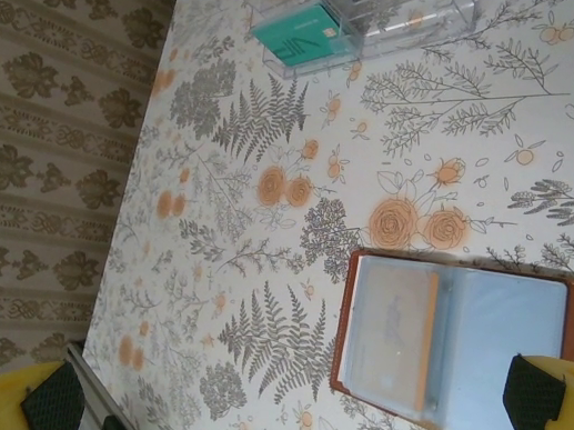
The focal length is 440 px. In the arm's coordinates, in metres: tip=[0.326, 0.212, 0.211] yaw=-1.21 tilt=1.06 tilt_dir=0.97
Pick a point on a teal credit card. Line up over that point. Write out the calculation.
Teal credit card: pixel (300, 37)
Spot straight below the gripper: (564, 369)
Error right in the image ≈ -0.137 m
Error up in the image ≈ 0.282 m
Image right, in the arm's axes = (cos(yaw), sin(yaw)) = (cos(-1.21), sin(-1.21)) = (0.353, -0.936)
Image up, in the arm's axes = (-sin(yaw), cos(yaw)) = (0.936, 0.353)
Move = error right × image right + error up × image up = -0.137 × (0.353, -0.936) + 0.282 × (0.936, 0.353) = (0.216, 0.228) m
Target = tip + move = (0.326, 0.212) + (0.216, 0.228) = (0.542, 0.440) m
Length of the move = √(0.216² + 0.228²) = 0.314 m
Lined up to begin with (within 0.02 m)? 0.314 ≥ 0.02, so no
